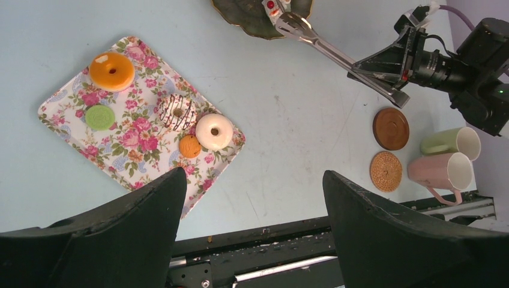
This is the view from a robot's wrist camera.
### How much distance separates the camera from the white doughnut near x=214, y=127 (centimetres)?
48.2 centimeters

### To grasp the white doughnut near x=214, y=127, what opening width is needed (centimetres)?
6.7 centimeters

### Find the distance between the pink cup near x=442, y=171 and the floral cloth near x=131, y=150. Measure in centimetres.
64.3 centimeters

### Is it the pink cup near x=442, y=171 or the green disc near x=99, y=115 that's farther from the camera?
the pink cup

